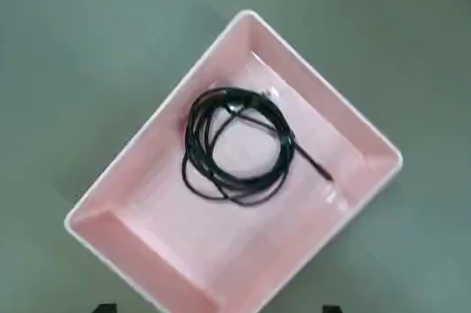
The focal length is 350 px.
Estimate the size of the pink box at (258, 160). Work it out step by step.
Real size ≈ 32.1 cm
Endpoints: (141, 294), (327, 82)
Apparent size = √((327 - 141)² + (294 - 82)²) = 282 px
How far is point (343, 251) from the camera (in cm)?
49.8
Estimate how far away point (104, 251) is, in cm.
41.2
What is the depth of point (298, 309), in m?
0.514
